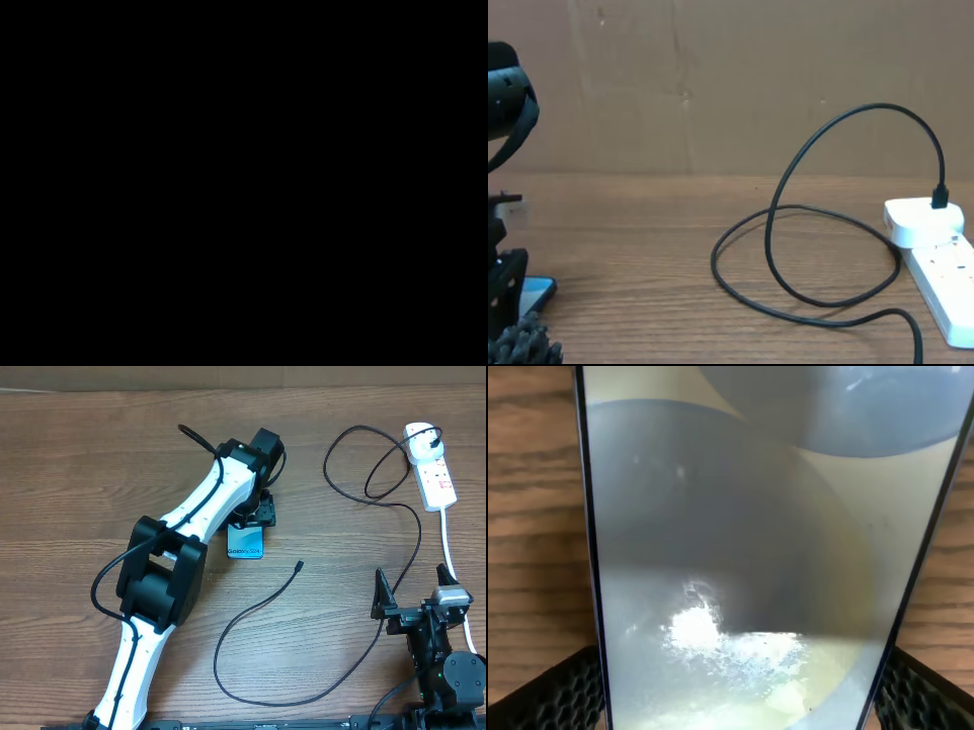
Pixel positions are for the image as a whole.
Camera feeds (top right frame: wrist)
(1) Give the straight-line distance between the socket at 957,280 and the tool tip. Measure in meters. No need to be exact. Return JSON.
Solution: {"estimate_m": 0.31}
